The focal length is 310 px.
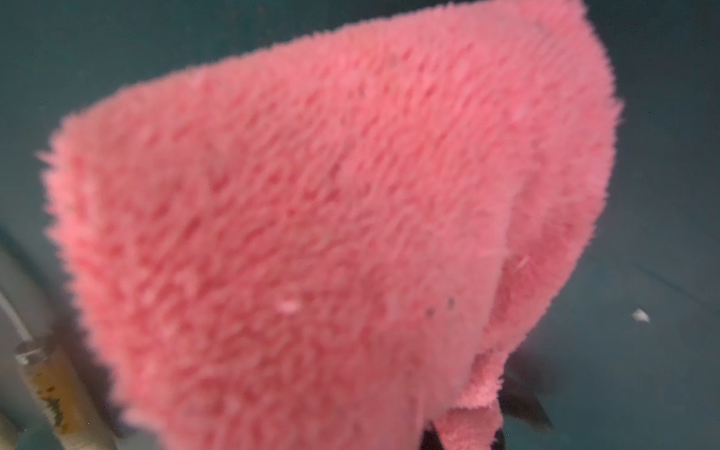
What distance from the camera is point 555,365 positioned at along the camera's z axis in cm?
13.4

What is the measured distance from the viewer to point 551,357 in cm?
13.2

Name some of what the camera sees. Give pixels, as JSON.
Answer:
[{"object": "rag", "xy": [320, 223]}]

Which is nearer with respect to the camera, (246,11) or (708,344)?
(246,11)

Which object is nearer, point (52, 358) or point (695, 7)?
point (695, 7)

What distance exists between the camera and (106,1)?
100 mm

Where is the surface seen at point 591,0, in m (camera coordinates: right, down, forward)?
(0.058, -0.053, 0.073)

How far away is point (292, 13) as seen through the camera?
0.090m

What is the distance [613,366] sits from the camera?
5.03 inches

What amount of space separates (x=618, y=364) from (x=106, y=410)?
34.3cm

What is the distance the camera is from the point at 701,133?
8.2 cm

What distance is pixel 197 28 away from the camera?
0.098 meters

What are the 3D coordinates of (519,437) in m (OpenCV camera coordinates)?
(0.081, 0.100, 0.162)

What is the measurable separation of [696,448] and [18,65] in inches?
12.62

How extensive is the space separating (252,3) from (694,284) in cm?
16.8

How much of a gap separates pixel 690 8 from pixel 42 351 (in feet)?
1.095

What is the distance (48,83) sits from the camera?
0.121m

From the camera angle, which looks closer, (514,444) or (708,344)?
(708,344)
